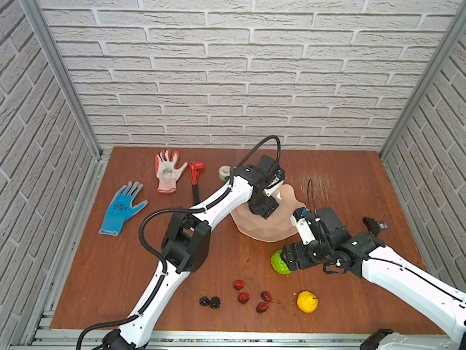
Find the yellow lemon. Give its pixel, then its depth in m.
(307, 302), 0.818 m
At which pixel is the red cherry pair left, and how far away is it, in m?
(239, 284), 0.871 m
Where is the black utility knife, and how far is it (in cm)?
(374, 227), 101.5 cm
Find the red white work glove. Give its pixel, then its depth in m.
(168, 171), 1.161 m
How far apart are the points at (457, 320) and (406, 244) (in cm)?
60.9
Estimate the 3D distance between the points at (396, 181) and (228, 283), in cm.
81.7
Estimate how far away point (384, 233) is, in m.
1.02
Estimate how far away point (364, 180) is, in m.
1.17
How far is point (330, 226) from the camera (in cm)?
65.0
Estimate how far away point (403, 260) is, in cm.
54.4
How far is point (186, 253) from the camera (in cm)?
64.8
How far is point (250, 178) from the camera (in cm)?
76.9
